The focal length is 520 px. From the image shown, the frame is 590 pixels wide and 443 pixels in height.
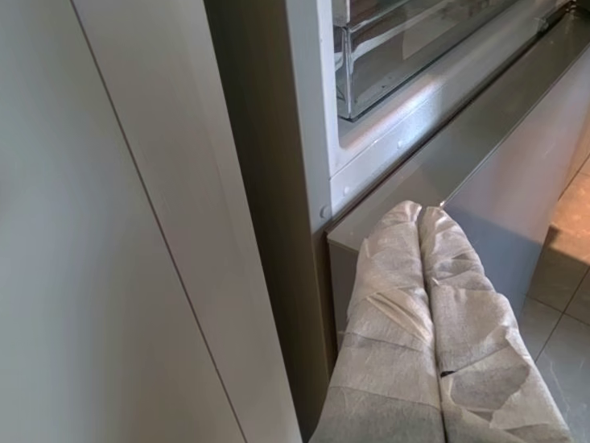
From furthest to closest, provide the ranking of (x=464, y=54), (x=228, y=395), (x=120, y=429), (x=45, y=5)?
(x=464, y=54) → (x=228, y=395) → (x=120, y=429) → (x=45, y=5)

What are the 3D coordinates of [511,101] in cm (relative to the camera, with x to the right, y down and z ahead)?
(23.8, -13.3, 56.2)

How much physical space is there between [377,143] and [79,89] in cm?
26.3

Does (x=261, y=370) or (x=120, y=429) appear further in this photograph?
(x=261, y=370)

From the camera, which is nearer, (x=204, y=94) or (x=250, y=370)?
(x=204, y=94)

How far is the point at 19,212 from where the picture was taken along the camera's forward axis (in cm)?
25.6

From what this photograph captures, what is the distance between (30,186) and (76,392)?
0.448 ft

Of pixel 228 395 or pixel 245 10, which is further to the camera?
pixel 228 395

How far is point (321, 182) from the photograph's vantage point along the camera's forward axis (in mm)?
404

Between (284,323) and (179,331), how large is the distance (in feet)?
0.53

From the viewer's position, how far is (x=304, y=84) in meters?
0.34

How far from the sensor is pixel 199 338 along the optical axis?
1.301ft

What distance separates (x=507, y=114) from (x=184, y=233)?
1.237ft

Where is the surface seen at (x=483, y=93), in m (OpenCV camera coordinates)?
(0.209, -0.143, 0.574)

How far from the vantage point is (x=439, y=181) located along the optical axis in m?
0.47

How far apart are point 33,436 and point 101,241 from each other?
0.397ft

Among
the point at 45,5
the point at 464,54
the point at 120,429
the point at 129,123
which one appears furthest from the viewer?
the point at 464,54

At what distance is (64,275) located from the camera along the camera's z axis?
0.29 meters

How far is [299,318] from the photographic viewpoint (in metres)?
0.50

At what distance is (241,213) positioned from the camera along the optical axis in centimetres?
37.9

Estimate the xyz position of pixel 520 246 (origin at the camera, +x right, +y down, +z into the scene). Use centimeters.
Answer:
(35.8, 3.9, 80.1)

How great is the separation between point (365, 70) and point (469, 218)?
7.36 inches

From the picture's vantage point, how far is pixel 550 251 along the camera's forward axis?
1.41 metres
